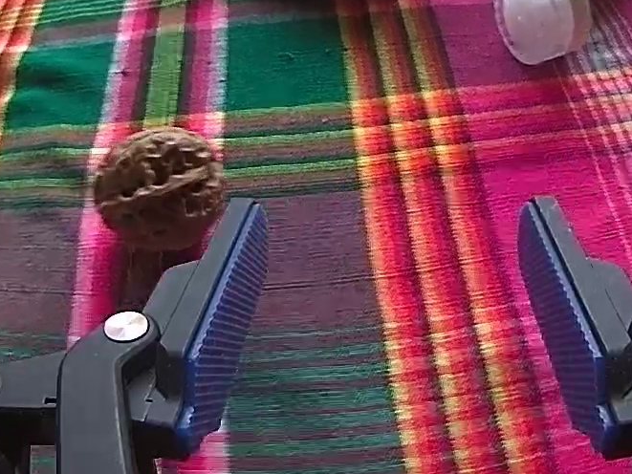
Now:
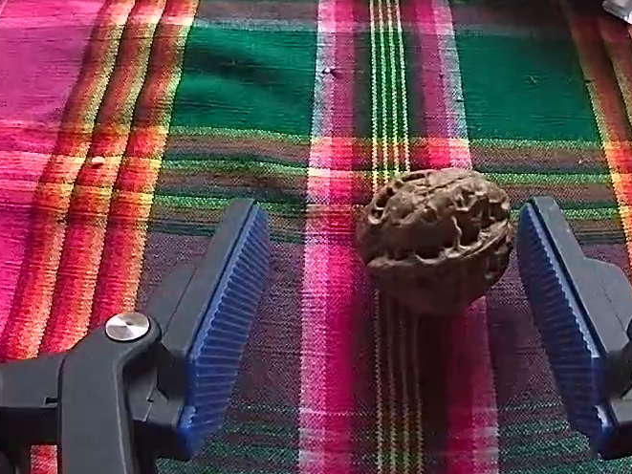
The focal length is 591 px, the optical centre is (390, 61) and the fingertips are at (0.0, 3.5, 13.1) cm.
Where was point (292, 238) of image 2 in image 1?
[75, 203]
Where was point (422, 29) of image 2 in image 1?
[199, 26]
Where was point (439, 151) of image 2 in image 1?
[196, 124]
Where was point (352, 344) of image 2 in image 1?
[110, 283]
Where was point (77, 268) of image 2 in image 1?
out of view
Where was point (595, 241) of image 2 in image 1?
[329, 190]
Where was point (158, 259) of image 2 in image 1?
out of view
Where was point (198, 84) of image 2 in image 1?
[23, 95]
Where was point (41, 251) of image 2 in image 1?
out of view
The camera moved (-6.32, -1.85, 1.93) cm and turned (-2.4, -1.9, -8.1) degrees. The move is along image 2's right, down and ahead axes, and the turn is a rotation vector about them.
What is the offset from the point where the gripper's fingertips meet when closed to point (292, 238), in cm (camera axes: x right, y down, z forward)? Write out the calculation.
Same point in image 1: (75, 203)
Lens distortion: too large to triangulate
Estimated depth: about 12.5 cm
Right of the camera: about -2.2 cm
Down from the camera: about 3.9 cm
Offset = (right, down, depth) - fingertips = (-2.2, 3.9, 12.5) - (0.0, 3.5, 13.1) = (-2.2, 0.4, -0.6) cm
Between the fingers? maybe
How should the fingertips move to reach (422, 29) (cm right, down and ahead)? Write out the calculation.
Same point in image 1: (199, 26)
Lens distortion: small
Without the rotation = (199, 26) rotated by (2.4, 1.9, 8.1) degrees = (228, -23)
Parallax in x = 228 - 422 = -194 px
Pixels from centre = 228 - 390 = -162 px
Depth = (focal length * move right - pixels from centre * move ahead) / parallax = (591 * (-6.32) - (-162) * 1.93) / (-194) = (-3735.12 - (-312.66)) / (-194) = -3422.46 / (-194) = 17.6 cm
Right of the camera = (x - centre x) * depth / focal length = (422 - 390) * 17.6 / 591 = 1.0 cm
Down from the camera = (y - centre y) * depth / focal length = (29 - 61) * 17.6 / 591 = -1.0 cm
Offset = (right, down, depth) - fingertips = (1.0, -1.0, 17.6) - (0.0, 3.5, 13.1) = (1.0, -4.5, 4.5) cm
Between the fingers? no
